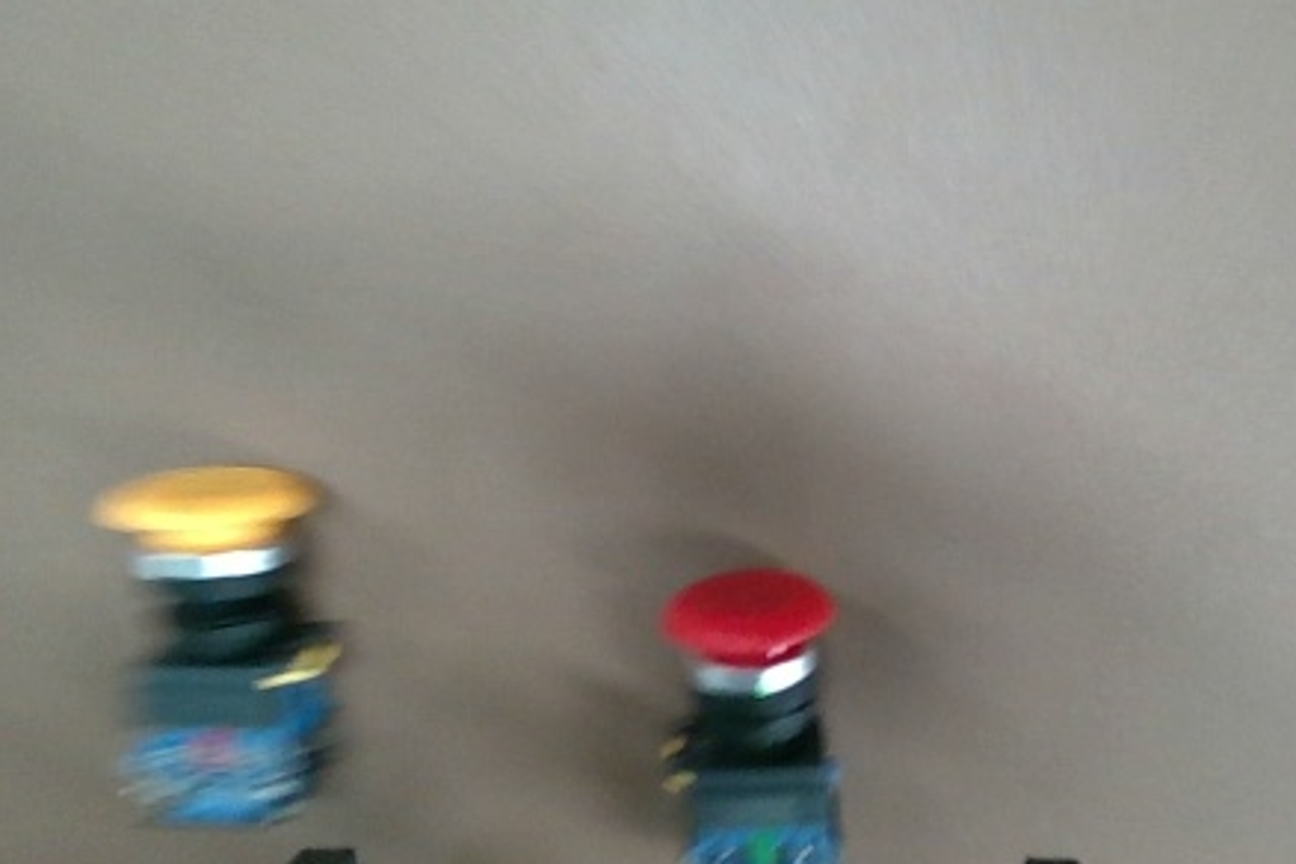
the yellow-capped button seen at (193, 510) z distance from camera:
25 cm
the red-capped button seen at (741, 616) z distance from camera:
26 cm
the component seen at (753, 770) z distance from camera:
26 cm
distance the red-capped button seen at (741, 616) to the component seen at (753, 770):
4 cm
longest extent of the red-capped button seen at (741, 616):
4 cm
